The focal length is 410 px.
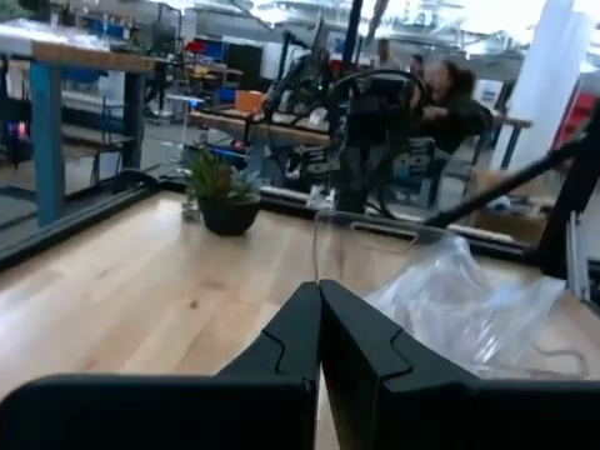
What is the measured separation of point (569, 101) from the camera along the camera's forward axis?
431.1 cm

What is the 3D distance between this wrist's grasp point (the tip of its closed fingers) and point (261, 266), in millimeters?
454

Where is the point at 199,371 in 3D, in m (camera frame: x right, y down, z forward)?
(-0.087, 0.127, 0.344)

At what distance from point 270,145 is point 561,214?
202.4cm

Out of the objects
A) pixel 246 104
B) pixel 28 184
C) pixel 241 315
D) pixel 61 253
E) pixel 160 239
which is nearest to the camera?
pixel 241 315

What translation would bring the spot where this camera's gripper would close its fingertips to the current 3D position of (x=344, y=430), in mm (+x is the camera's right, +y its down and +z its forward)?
(4, 23, -26)

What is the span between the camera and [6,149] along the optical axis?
2.09 m

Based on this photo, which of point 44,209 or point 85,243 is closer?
point 85,243

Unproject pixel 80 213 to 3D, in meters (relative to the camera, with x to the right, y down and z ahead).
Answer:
(-0.319, -0.017, 0.573)

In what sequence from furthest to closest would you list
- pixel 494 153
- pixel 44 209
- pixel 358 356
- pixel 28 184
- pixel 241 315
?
pixel 494 153, pixel 28 184, pixel 44 209, pixel 241 315, pixel 358 356

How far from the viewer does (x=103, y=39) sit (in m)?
1.83

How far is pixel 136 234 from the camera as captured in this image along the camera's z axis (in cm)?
58.3

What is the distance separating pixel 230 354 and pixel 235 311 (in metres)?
0.07

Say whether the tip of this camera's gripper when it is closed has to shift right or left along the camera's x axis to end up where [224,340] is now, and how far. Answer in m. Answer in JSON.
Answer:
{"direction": "left", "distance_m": 0.080}

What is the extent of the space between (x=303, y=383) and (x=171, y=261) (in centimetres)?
51.6

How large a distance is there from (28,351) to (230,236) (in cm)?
34.7

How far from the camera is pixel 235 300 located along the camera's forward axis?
46.5 cm

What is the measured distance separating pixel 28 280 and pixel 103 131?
5.962 feet

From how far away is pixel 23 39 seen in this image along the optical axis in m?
1.21

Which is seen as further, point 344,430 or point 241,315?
point 241,315

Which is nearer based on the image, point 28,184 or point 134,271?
point 134,271

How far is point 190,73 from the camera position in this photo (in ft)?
16.09

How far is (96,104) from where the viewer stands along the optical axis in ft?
6.61

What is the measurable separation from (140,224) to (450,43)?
202.98 inches

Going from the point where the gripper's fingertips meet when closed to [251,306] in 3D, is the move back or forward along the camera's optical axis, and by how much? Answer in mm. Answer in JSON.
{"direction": "forward", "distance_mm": 349}

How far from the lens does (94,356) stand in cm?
33.6

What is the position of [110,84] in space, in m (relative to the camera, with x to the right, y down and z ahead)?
(-0.952, -0.706, 1.986)
